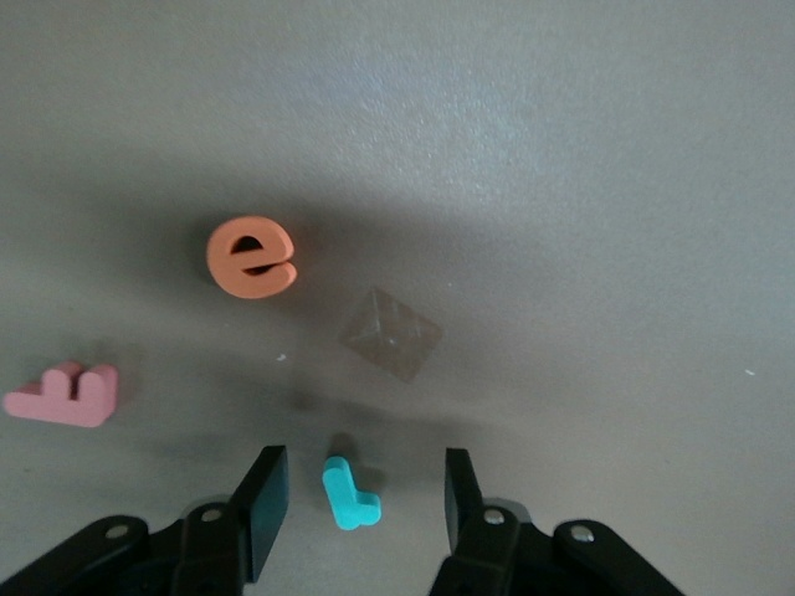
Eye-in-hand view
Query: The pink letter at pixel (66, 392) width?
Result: 20 millimetres
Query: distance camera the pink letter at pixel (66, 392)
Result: 155 millimetres, roughly.
